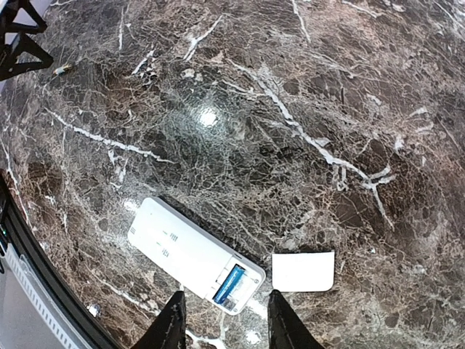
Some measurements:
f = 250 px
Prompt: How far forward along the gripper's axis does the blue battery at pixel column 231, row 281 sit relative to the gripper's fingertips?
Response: 3 in.

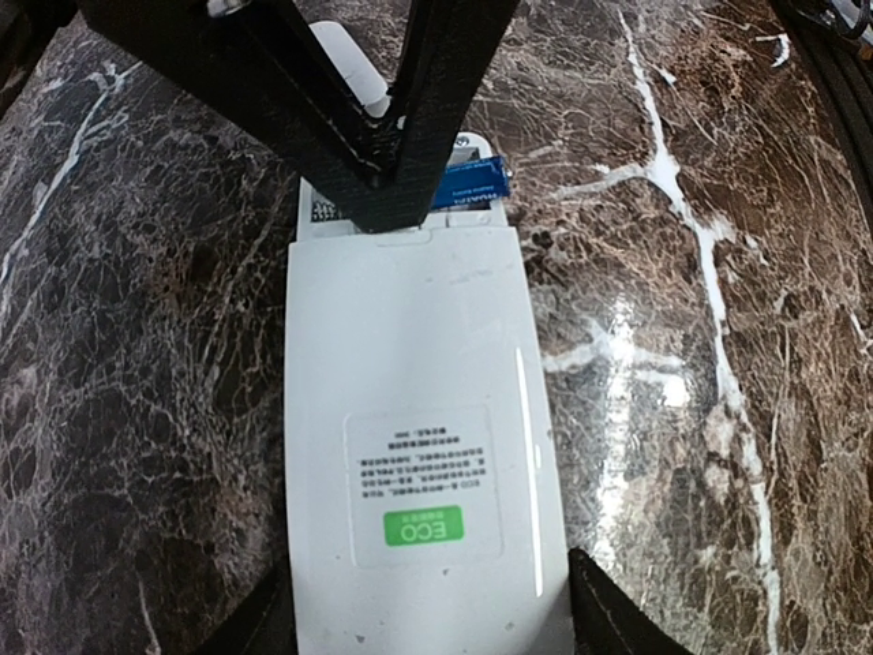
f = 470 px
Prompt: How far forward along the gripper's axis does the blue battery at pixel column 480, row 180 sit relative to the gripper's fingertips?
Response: 2 in.

